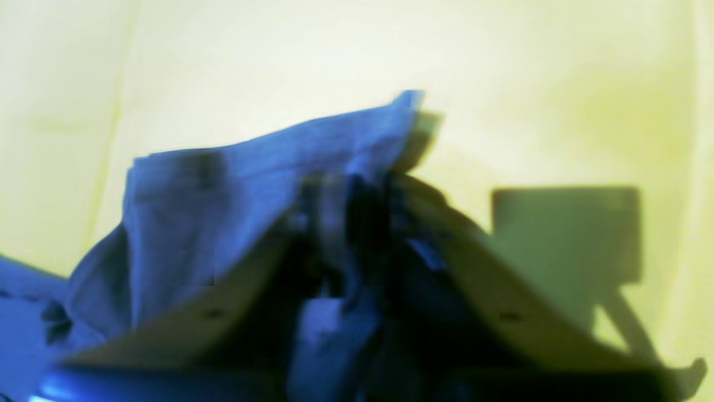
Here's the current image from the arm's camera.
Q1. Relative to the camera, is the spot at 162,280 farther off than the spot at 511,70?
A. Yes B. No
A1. A.

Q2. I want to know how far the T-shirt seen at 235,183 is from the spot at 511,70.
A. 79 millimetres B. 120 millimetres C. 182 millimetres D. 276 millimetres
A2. B.

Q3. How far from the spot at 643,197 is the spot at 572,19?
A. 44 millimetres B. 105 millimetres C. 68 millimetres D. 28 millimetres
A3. C.

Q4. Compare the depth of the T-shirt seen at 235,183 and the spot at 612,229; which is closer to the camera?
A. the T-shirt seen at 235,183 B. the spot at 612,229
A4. B.

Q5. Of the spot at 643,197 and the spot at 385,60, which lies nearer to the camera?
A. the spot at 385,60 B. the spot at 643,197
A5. B.

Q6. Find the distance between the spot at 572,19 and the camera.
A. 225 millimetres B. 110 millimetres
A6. B.

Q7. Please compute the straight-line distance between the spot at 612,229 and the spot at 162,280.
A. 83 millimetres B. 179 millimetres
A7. B.

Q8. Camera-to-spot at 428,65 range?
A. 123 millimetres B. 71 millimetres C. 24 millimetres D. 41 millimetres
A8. A.

